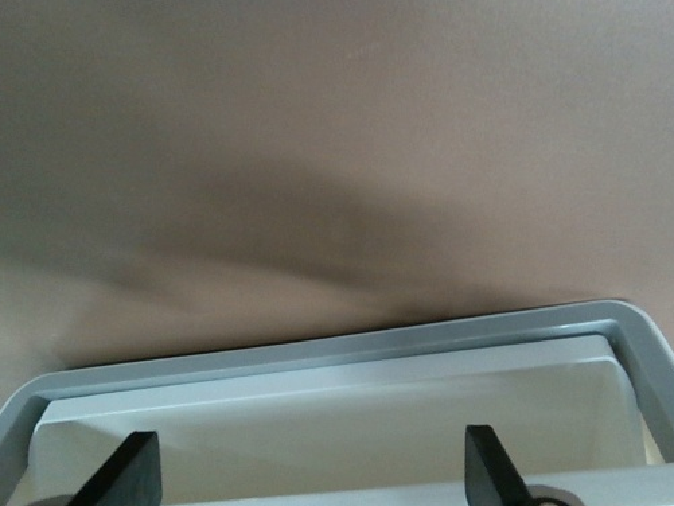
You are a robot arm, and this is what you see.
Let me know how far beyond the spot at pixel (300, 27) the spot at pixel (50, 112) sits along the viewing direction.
2 centimeters.
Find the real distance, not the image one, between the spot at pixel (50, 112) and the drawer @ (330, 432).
16 centimeters.
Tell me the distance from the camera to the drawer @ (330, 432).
22 centimeters.
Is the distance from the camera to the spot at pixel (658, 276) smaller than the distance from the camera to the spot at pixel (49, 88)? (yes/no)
No.
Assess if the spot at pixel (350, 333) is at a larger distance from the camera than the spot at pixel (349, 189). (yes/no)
Yes.
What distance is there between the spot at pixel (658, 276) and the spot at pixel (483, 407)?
8 centimeters.
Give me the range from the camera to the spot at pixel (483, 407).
21 centimeters.
